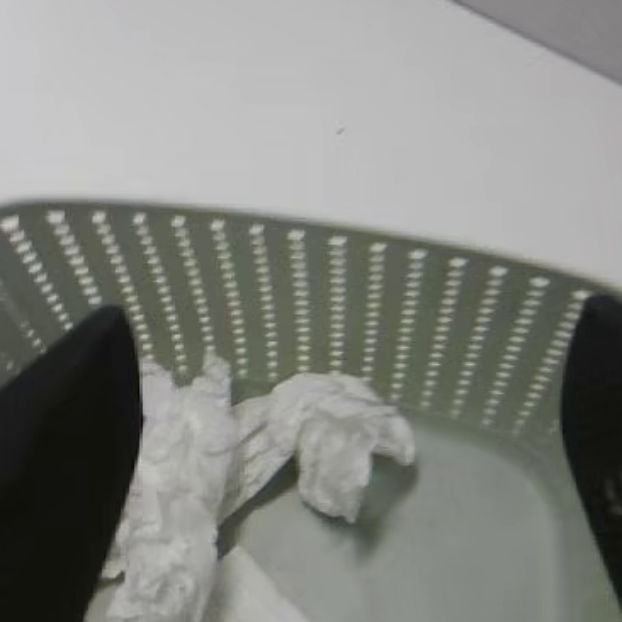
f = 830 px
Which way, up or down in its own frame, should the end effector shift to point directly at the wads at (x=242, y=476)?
down
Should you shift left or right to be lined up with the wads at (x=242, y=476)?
left
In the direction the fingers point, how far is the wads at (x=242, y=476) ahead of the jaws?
10 cm
